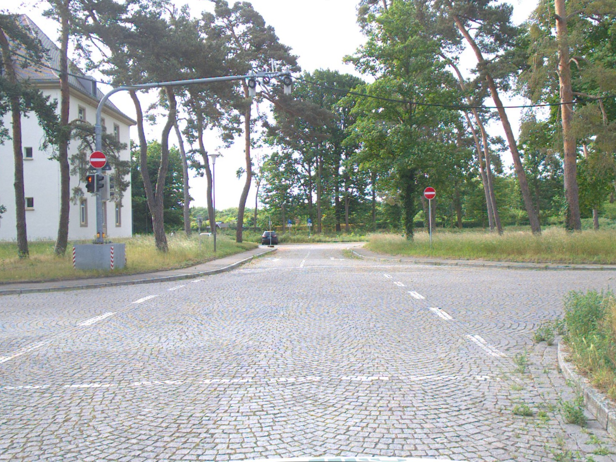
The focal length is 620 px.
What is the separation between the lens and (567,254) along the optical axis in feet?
80.8

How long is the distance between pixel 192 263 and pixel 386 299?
51.7 ft

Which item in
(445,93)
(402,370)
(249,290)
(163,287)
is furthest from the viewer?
(445,93)

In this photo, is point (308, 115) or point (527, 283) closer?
point (527, 283)

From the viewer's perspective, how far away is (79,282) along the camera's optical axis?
2009 centimetres

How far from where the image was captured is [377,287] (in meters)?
15.7

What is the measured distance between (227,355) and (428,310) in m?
4.81

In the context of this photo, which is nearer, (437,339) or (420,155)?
(437,339)

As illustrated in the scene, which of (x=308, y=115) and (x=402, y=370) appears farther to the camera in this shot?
(x=308, y=115)

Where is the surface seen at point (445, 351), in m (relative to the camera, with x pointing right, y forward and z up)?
(1.67, 7.54, -1.40)

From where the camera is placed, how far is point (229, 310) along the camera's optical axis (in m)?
11.9

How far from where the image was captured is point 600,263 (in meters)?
23.3

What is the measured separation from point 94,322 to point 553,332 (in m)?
7.54

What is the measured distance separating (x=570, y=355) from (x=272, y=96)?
43.6 m

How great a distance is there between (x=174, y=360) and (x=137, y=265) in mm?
17824

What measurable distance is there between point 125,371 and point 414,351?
11.1 feet

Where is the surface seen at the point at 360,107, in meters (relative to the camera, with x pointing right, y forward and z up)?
(2.94, 34.62, 6.59)

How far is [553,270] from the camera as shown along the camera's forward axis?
820 inches

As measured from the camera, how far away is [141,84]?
23703mm

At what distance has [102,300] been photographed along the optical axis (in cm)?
1465

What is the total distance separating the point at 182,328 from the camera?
998 cm

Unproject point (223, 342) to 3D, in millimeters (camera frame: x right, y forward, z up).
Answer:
(-1145, 8516, -1447)

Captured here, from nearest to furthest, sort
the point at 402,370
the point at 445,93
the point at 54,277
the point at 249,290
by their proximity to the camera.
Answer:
the point at 402,370 → the point at 249,290 → the point at 54,277 → the point at 445,93
